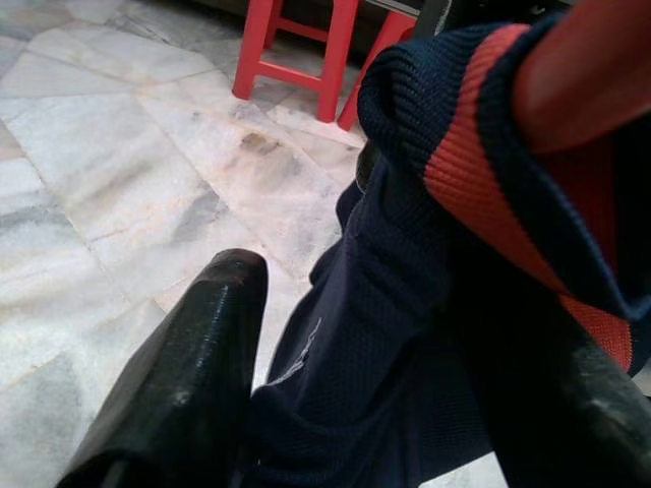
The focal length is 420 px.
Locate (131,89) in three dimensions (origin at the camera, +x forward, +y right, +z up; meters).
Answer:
(1.189, -0.585, 0.450)

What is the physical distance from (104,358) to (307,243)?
20.36 inches

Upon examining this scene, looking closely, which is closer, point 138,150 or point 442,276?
point 442,276

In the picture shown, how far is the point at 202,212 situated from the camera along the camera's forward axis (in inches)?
39.84

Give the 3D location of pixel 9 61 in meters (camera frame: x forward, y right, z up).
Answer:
(1.133, -0.896, 0.507)

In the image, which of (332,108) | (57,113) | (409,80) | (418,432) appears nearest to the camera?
(409,80)

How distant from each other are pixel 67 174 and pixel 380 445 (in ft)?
3.629

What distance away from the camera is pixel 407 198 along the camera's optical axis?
0.222 ft

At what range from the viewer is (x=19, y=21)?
1243mm

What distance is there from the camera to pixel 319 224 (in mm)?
1110

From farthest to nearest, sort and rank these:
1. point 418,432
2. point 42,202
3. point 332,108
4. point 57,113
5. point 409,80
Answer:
point 332,108 → point 57,113 → point 42,202 → point 418,432 → point 409,80

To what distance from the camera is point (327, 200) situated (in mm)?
1169

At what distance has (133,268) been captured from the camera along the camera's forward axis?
875 mm

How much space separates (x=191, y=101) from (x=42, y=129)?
0.398 m

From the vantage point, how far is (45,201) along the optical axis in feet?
2.978

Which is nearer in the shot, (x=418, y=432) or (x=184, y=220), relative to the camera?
(x=418, y=432)

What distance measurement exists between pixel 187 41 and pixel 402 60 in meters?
1.582

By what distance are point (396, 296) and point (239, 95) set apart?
4.474 feet

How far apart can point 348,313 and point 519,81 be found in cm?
4.6

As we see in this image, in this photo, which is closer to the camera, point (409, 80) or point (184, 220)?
point (409, 80)

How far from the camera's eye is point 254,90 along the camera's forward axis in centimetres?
135.2

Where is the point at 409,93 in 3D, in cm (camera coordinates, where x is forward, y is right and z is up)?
(6.3, 1.2, 2.3)

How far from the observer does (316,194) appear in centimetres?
117.1
